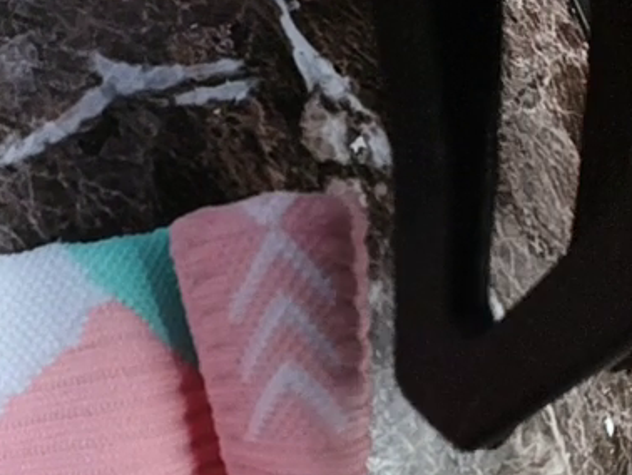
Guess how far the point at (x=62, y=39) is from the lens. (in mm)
approximately 98 millimeters
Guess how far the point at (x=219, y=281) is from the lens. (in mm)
approximately 79 millimeters
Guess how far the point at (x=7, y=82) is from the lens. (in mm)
approximately 92 millimeters
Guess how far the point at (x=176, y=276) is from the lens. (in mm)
approximately 90 millimeters
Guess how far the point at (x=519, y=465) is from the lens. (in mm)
approximately 119 millimeters
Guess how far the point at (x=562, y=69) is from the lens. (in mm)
approximately 147 millimeters
